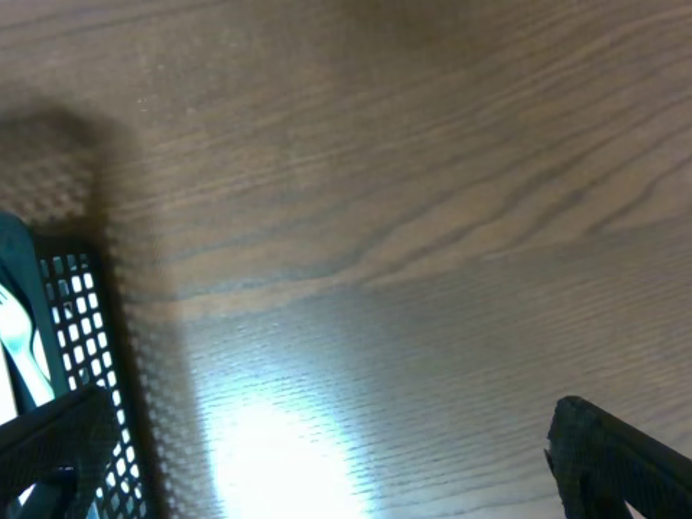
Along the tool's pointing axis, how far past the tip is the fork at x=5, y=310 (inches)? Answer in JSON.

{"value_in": 7.1}

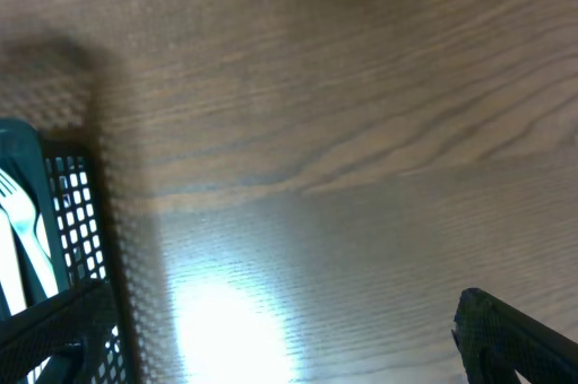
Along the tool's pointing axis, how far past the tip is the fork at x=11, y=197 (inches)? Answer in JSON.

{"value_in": 7.2}

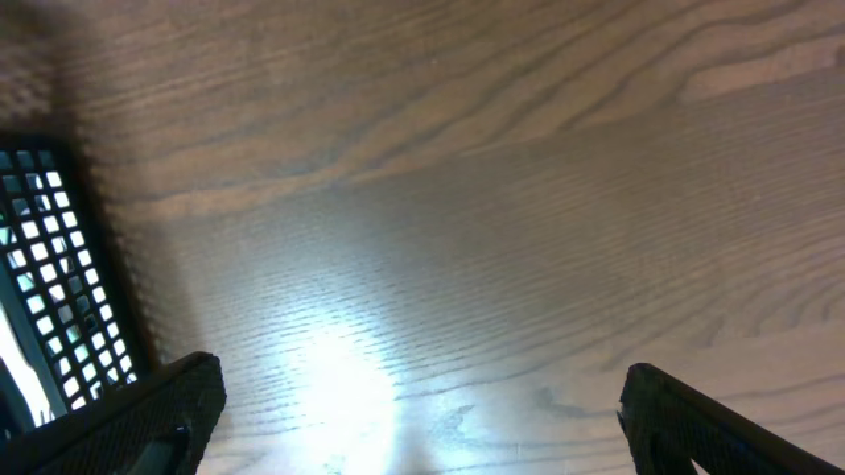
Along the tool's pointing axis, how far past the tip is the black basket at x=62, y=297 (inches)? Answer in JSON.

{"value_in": 4.9}

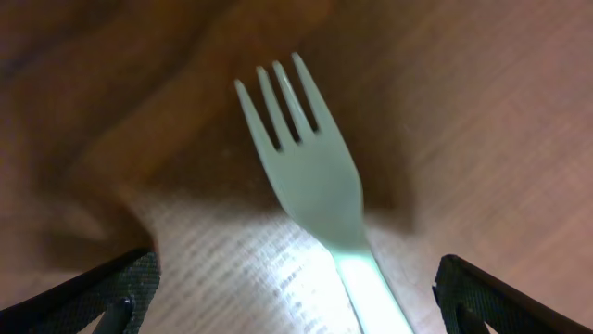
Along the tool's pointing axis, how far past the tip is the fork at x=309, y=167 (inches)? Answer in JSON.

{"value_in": 0.5}

